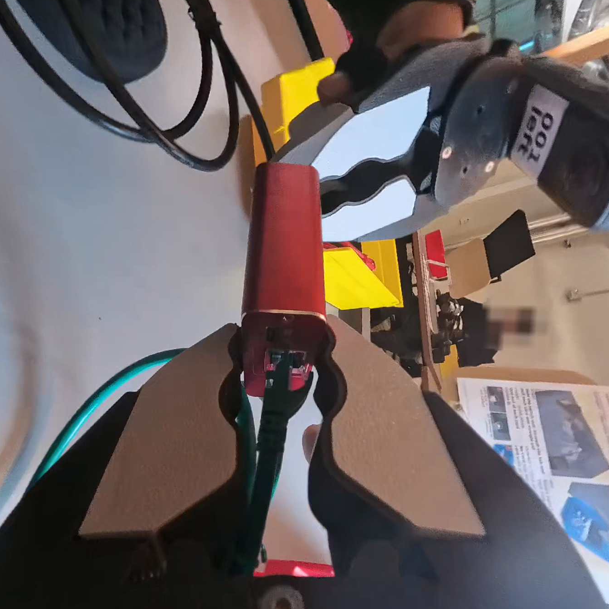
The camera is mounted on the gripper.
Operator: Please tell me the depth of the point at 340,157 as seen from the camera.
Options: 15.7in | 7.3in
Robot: 7.3in
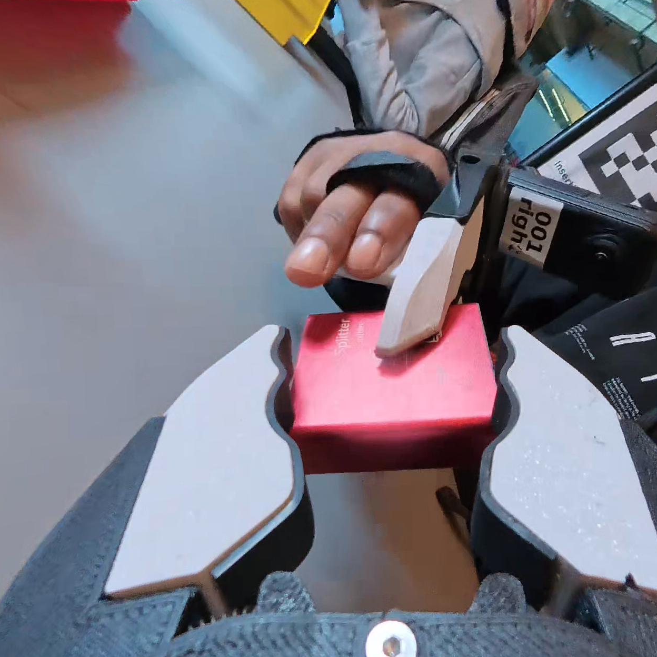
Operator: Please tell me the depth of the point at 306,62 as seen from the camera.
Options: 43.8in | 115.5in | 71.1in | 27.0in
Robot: 27.0in
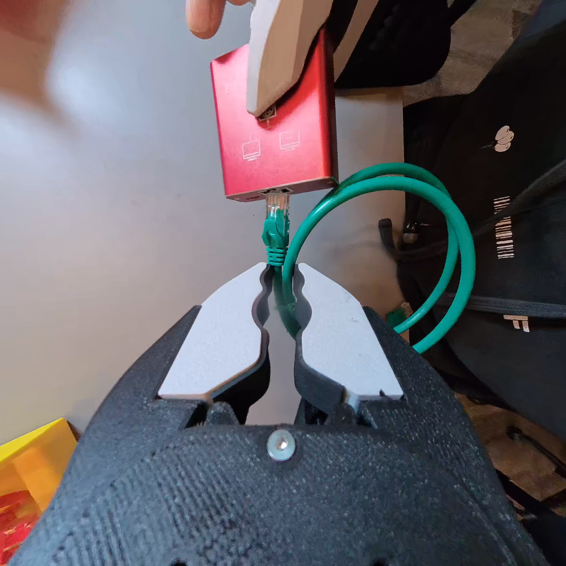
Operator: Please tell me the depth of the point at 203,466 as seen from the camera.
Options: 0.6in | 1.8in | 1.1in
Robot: 1.8in
